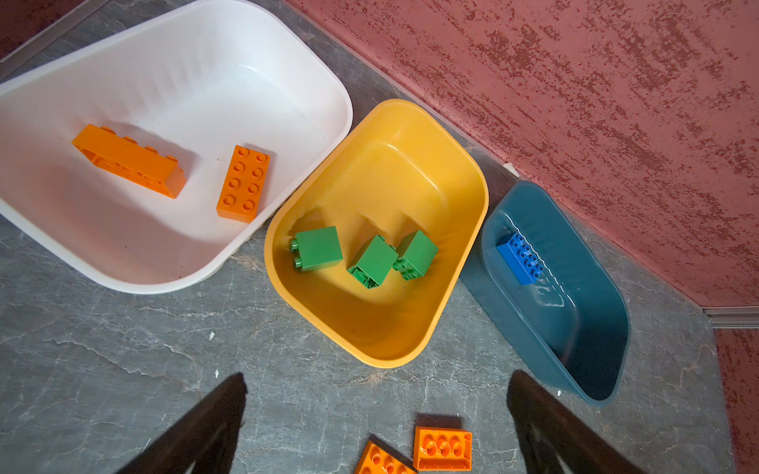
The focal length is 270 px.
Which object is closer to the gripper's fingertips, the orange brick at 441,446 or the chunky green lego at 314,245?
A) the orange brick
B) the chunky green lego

B

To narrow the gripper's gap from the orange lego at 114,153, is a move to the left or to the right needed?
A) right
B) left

B

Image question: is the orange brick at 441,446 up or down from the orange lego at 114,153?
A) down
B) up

A

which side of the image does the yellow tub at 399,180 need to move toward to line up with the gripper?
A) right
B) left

B

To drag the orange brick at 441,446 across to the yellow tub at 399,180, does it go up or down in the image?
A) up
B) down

A

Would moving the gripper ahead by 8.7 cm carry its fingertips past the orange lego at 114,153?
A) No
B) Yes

A

